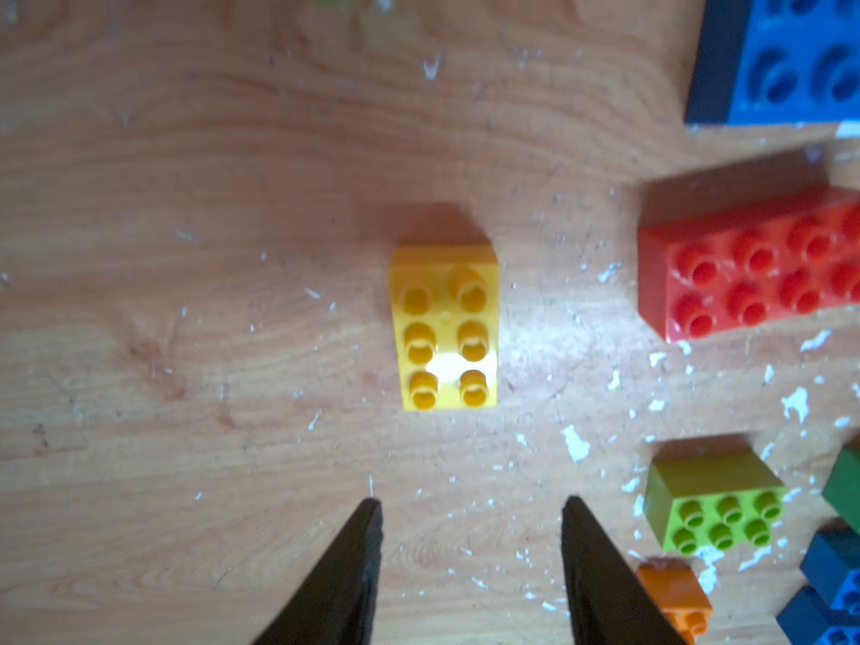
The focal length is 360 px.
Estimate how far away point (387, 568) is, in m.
0.18
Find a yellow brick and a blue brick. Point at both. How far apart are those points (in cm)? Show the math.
Yellow brick: at (445, 280), depth ≈ 10.4 cm
Blue brick: at (796, 61), depth ≈ 8.6 cm
Difference in the image plane ≈ 9.7 cm
Depth difference = 10.4 - 8.6 = 1.8 cm
Distance = sqrt(difference in the image plane^2 + depth difference^2) = sqrt(9.7^2 + 1.8^2) = 9.9 cm
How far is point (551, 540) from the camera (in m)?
0.18
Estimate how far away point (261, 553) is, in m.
0.17
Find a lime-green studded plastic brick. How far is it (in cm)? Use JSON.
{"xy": [710, 498], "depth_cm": 15.1}
